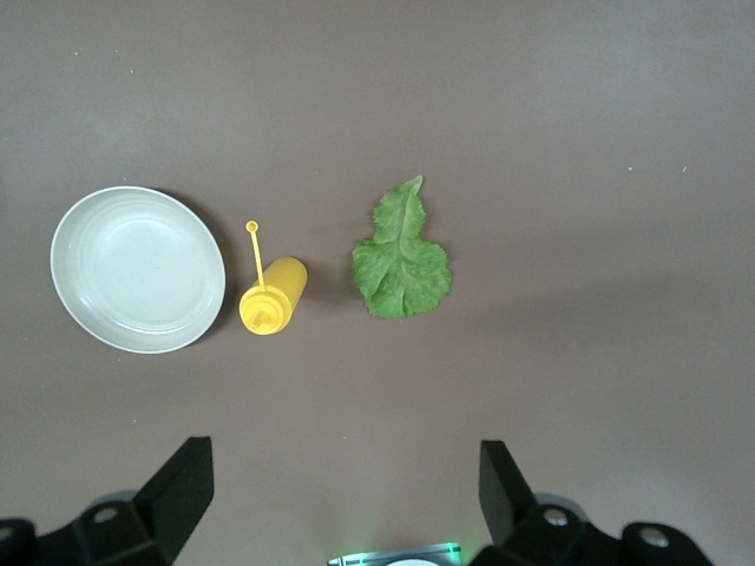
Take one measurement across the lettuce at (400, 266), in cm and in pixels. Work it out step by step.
Real size ≈ 14.0 cm
Opposite edges: (379, 203), (416, 314)
Apparent size = √((416 − 379)² + (314 − 203)²) = 117 px
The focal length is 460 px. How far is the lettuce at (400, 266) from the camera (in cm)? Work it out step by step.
Depth = focal length × real size / apparent size = 460 × 14.0 / 117 = 55.0 cm
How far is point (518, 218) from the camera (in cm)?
54.0
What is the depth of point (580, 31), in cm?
48.9
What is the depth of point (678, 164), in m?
0.526
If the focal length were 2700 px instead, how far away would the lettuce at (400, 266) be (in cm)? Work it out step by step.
Depth = focal length × real size / apparent size = 2700 × 14.0 / 117 = 323.1 cm
